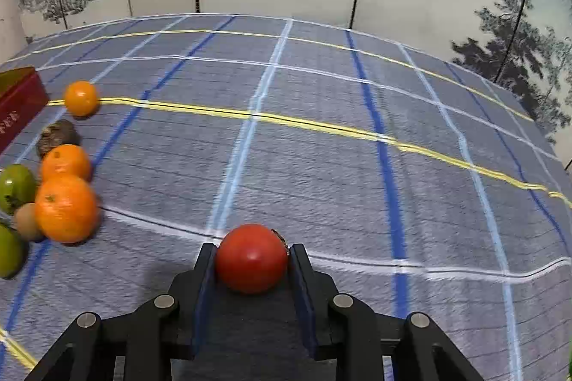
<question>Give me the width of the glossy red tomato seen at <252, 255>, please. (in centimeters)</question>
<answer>3 cm</answer>
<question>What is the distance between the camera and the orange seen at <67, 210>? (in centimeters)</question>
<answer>11 cm</answer>
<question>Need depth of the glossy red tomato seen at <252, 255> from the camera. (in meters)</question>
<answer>0.10 m</answer>
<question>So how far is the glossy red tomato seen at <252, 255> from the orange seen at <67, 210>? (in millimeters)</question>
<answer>99 mm</answer>
